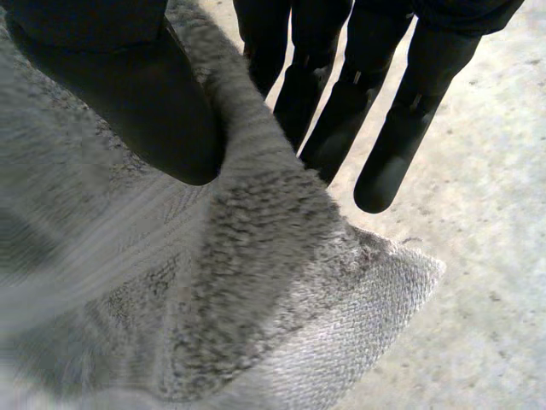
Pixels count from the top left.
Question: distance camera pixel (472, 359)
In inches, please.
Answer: The depth of pixel (472, 359) is 19.1 in.

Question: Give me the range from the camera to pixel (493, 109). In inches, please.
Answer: From where the picture was taken, pixel (493, 109) is about 23.6 in away.

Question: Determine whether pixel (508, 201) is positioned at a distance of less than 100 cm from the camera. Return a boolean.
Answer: true

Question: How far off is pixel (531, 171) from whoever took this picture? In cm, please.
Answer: The distance from the camera to pixel (531, 171) is 56.2 cm.

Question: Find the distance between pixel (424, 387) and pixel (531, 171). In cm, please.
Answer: From pixel (424, 387) to pixel (531, 171) it is 39.6 cm.

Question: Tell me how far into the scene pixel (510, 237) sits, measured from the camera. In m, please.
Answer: In camera coordinates, pixel (510, 237) has a depth of 0.534 m.

